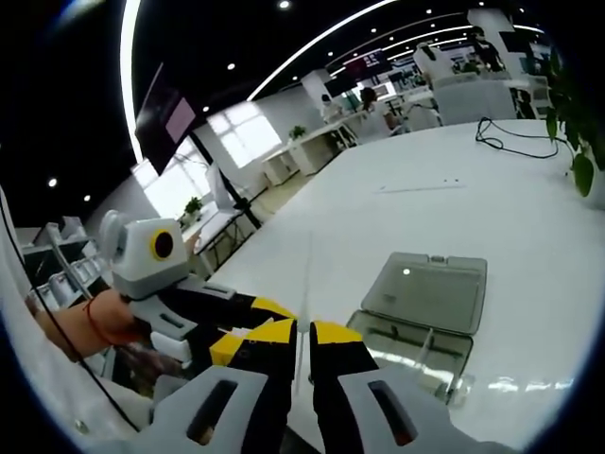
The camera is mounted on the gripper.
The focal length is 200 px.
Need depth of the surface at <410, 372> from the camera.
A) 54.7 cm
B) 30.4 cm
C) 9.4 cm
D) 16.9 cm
D

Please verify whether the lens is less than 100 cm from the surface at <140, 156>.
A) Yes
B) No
B

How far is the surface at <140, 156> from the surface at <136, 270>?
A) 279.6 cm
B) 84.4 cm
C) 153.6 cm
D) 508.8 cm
D

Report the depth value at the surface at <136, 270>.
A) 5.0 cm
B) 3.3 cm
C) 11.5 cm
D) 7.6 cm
C

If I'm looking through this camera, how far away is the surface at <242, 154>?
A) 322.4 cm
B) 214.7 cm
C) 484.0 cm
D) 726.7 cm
C

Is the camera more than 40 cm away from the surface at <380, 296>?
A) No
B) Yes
A

